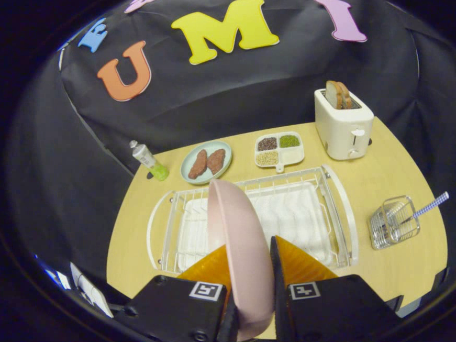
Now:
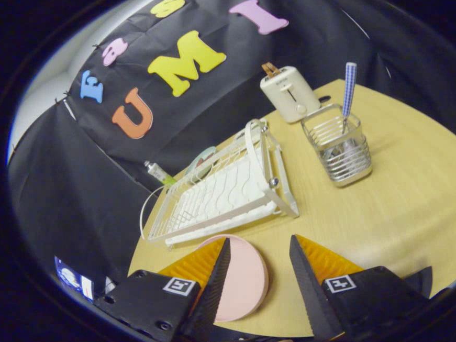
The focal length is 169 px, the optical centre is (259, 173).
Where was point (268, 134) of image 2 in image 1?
[325, 178]
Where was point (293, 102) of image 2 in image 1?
[351, 145]
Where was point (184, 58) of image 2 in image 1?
[227, 23]
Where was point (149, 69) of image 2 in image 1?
[174, 24]
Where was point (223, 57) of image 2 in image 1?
[275, 41]
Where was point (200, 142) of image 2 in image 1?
[199, 123]
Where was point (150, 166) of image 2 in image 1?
[139, 149]
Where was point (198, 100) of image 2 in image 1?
[218, 77]
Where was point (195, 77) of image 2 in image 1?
[228, 49]
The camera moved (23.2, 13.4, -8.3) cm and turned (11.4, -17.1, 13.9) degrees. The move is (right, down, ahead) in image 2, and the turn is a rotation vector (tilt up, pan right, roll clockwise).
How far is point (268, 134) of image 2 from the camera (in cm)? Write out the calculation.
Match in image 1: (325, 178)
Lens distortion: too large to triangulate
Depth ~ 38.0 cm
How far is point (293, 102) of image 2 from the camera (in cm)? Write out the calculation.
Match in image 1: (351, 145)
Lens distortion: too large to triangulate
Depth ~ 41.1 cm
